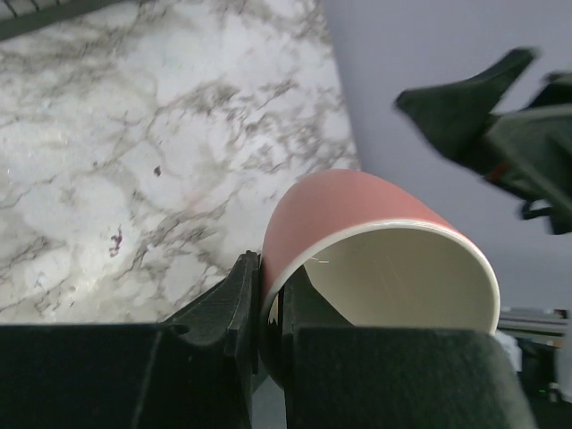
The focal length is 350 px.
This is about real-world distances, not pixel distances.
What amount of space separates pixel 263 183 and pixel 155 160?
0.163 m

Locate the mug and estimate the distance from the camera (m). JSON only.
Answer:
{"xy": [375, 241], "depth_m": 0.192}

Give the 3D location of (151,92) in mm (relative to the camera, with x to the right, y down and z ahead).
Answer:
(-139, -128, 352)

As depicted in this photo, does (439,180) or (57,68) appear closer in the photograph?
(57,68)

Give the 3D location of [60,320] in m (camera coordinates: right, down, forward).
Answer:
(-0.181, 0.080, 0.274)

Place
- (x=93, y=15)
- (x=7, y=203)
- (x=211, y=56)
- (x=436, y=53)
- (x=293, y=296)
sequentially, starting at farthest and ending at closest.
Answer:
(x=436, y=53), (x=211, y=56), (x=93, y=15), (x=7, y=203), (x=293, y=296)

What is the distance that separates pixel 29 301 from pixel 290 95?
0.429 m

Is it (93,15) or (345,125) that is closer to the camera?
(93,15)

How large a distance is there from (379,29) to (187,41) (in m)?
0.397

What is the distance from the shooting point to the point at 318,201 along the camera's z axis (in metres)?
0.134

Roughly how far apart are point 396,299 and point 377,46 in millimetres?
605

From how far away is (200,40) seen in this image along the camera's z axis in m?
0.408

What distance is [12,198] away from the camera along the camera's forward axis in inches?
10.03

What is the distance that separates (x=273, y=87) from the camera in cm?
51.1

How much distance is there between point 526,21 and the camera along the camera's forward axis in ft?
1.703

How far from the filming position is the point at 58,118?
28.3 cm

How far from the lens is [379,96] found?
679mm

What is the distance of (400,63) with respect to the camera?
25.05 inches
